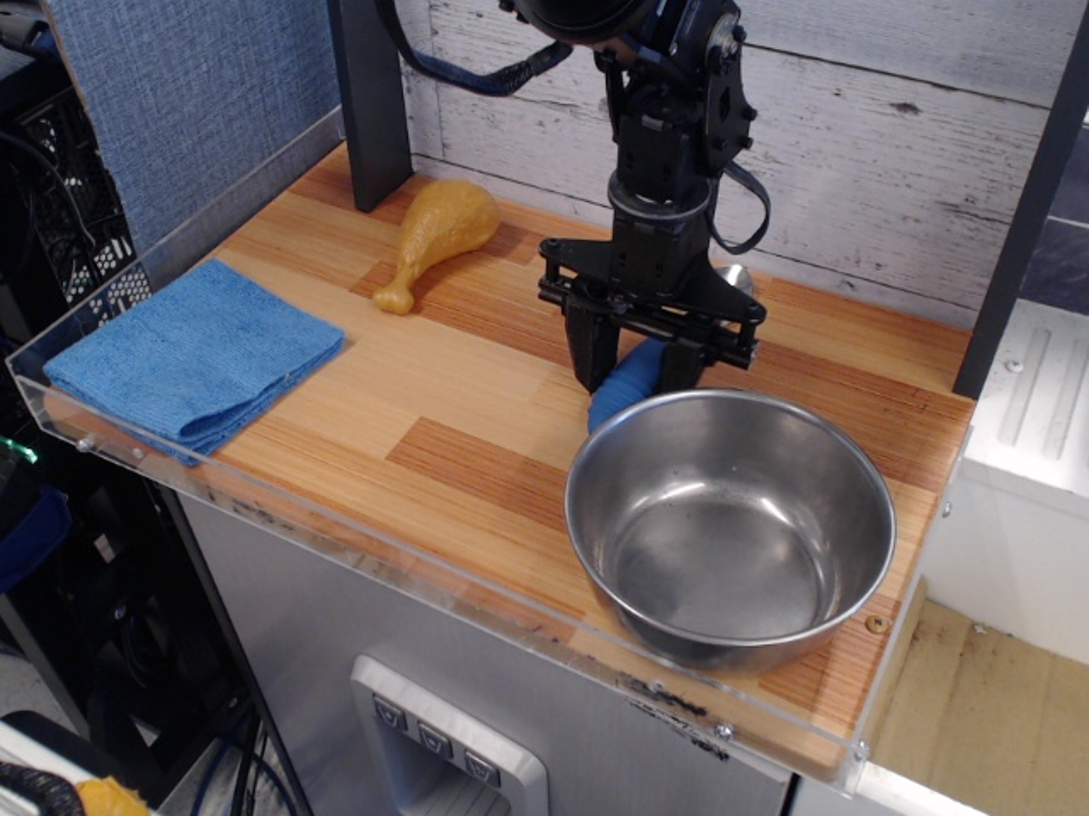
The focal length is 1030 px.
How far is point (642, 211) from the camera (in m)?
0.395
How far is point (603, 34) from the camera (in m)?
0.288
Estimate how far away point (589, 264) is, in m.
0.444
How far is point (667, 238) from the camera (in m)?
0.406
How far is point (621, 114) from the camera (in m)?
0.381
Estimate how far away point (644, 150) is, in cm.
38.5
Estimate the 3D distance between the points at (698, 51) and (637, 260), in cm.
10.2
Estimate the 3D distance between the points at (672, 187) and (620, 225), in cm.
3.2
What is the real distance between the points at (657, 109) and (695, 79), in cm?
3.6
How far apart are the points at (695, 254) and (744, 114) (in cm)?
6.5
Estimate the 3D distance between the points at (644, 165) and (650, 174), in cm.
0.4
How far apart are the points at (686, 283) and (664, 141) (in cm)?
7.5
